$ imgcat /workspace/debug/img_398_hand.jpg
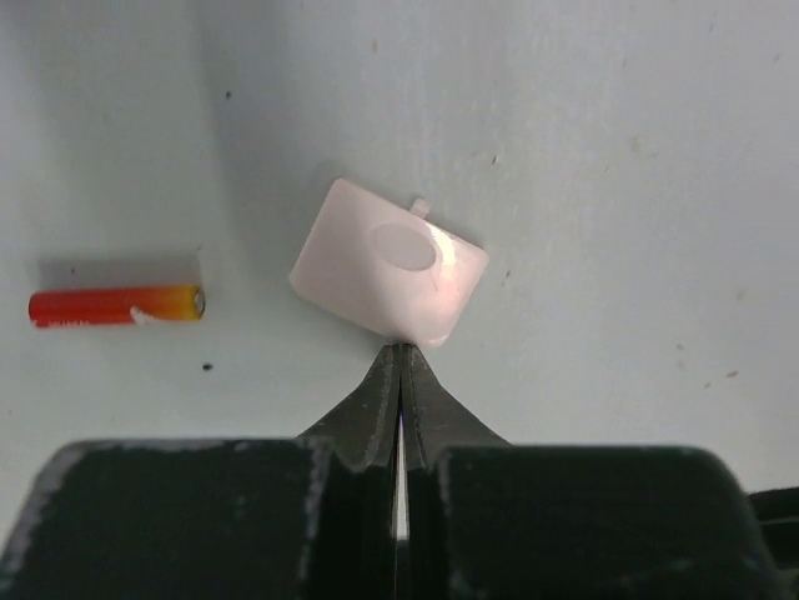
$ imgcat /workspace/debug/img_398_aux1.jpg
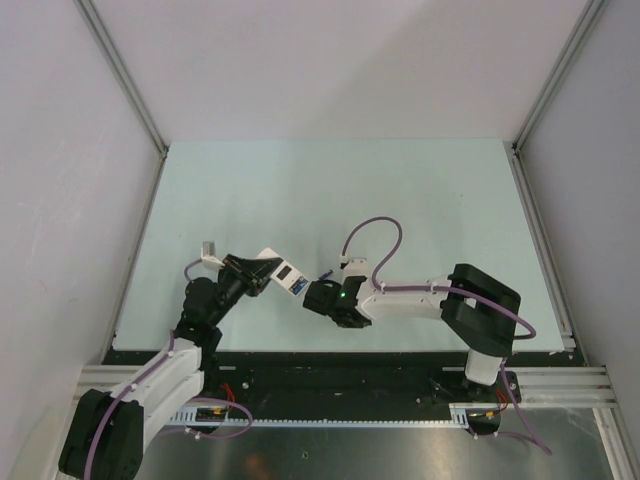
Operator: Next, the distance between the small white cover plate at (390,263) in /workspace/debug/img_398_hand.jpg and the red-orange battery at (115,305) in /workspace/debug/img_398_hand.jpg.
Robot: 8 cm
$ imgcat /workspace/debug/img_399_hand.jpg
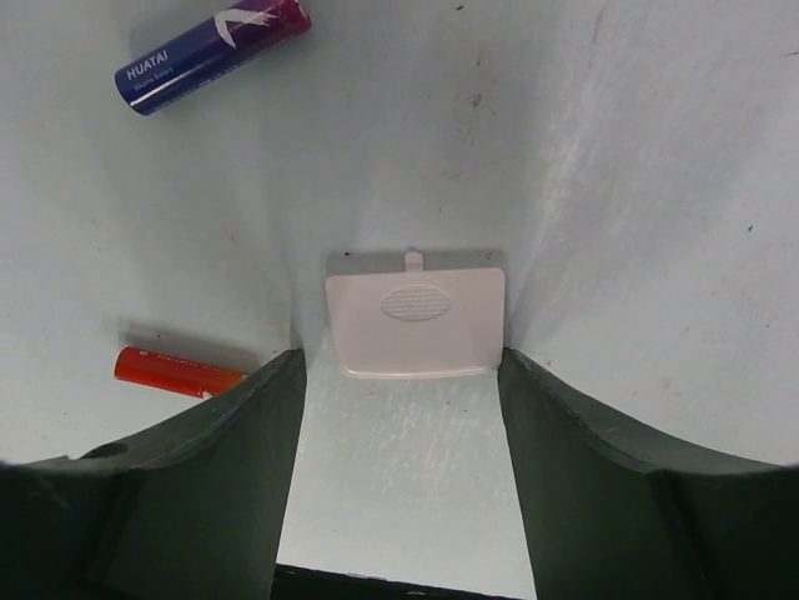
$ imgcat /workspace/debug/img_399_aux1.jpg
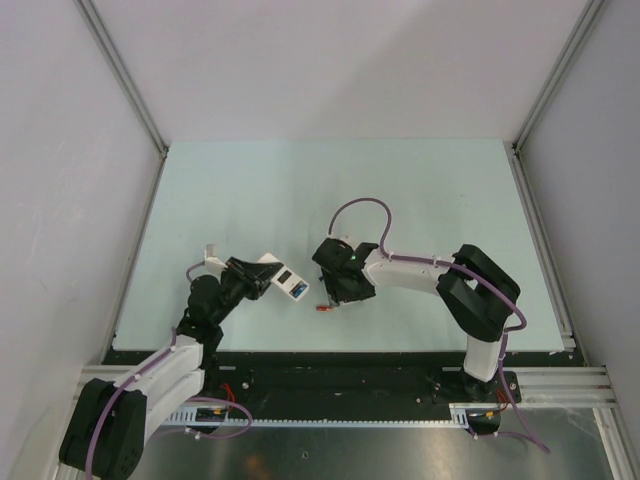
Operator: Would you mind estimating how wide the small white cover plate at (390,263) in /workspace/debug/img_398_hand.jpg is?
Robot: 5 cm
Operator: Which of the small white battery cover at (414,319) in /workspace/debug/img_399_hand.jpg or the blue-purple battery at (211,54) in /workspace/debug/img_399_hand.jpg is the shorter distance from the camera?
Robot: The blue-purple battery
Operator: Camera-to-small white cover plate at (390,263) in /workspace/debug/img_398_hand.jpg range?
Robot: 14 cm
